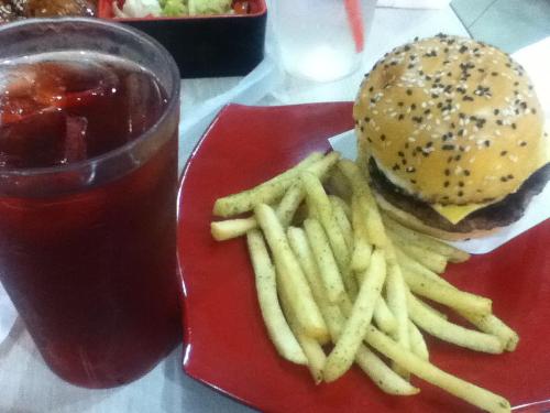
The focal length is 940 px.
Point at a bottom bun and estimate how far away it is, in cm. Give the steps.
Pixel: (425, 227)
Opposite edges: (378, 205), (497, 231)
Apparent size = sqrt((497 - 378)^2 + (231 - 205)^2) = 122 px
True size: about 6.6 cm
Depth = focal length * true size / apparent size = 940 * 6.6 / 122 = 50.9 cm
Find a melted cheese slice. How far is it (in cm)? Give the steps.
Pixel: (458, 210)
Opposite edges: (438, 213), (495, 200)
Apparent size = sqrt((495 - 438)^2 + (213 - 200)^2) = 58 px
True size: about 3.1 cm
Depth = focal length * true size / apparent size = 940 * 3.1 / 58 = 50.2 cm
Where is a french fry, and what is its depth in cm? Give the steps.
Pixel: (339, 322)
Opposite edges: (288, 229), (396, 394)
Apparent size = sqrt((396 - 288)^2 + (394 - 229)^2) = 197 px
True size: about 9.1 cm
Depth = focal length * true size / apparent size = 940 * 9.1 / 197 = 43.4 cm
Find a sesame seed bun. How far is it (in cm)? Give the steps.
Pixel: (450, 121)
Opposite edges: (360, 90), (545, 152)
Apparent size = sqrt((545 - 360)^2 + (152 - 90)^2) = 195 px
True size: about 10.2 cm
Depth = focal length * true size / apparent size = 940 * 10.2 / 195 = 49.2 cm
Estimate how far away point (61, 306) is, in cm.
39.1
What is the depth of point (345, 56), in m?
0.62
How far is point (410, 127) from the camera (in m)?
0.49
